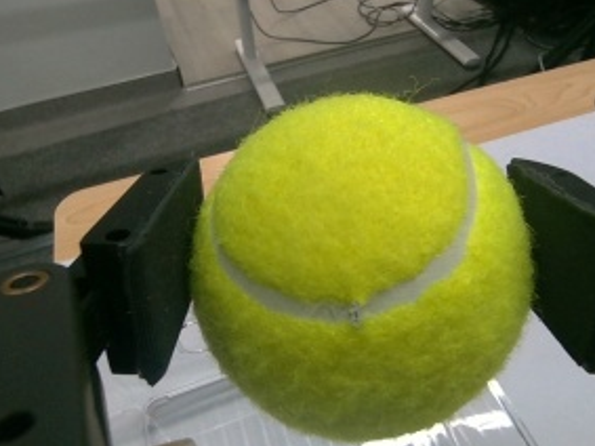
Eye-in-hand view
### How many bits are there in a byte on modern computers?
Eight bits

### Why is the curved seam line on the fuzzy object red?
The curved seam line isn't red; it is a pale grey-white.

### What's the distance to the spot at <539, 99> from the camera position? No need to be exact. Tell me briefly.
Roughly 463 mm.

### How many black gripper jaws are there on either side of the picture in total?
There are two black gripper jaws.

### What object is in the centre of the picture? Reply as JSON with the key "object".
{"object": "tennis ball"}

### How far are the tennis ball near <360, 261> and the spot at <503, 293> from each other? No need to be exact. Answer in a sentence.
I'd say 28 mm.

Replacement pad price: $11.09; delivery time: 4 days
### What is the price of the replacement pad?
$11.09

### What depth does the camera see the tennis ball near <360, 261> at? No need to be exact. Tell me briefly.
Estimated at 75 mm.

